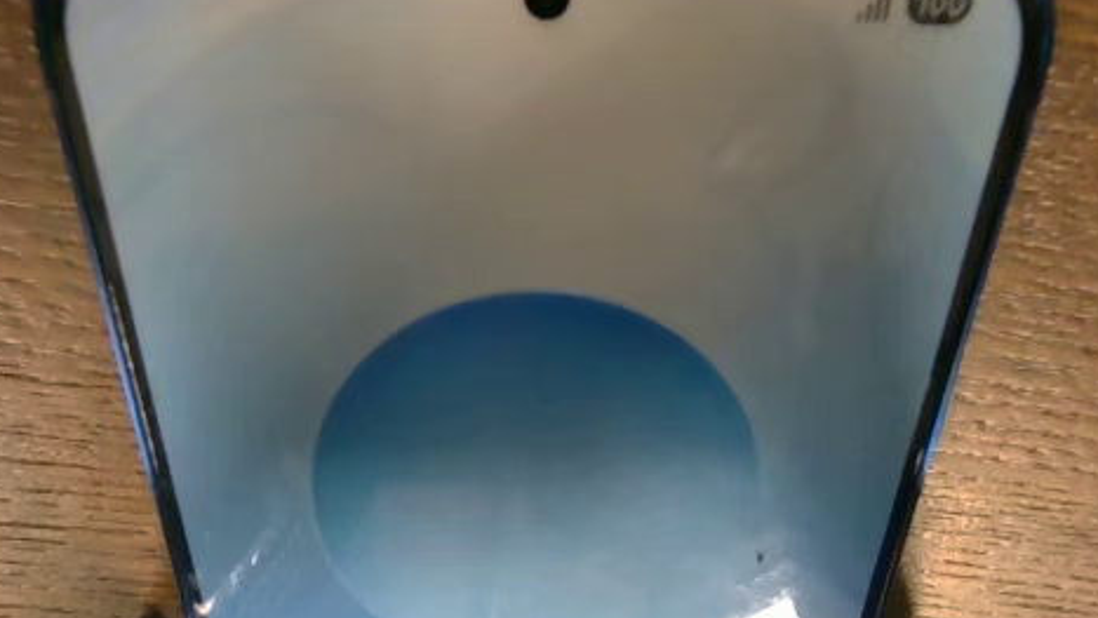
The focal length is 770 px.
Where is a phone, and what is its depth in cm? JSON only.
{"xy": [539, 240], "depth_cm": 6.8}
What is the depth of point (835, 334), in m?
0.073
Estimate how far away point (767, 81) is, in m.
0.062
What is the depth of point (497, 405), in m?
0.075
